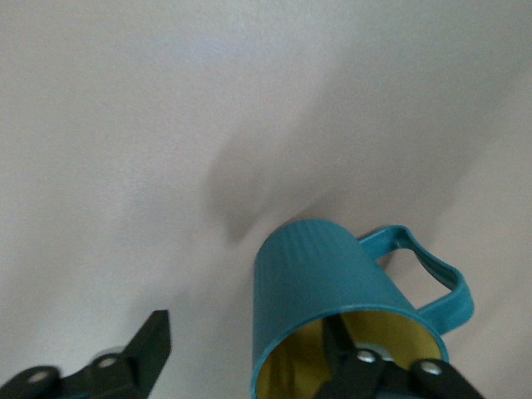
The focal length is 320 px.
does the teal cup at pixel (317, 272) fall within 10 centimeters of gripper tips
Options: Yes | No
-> Yes
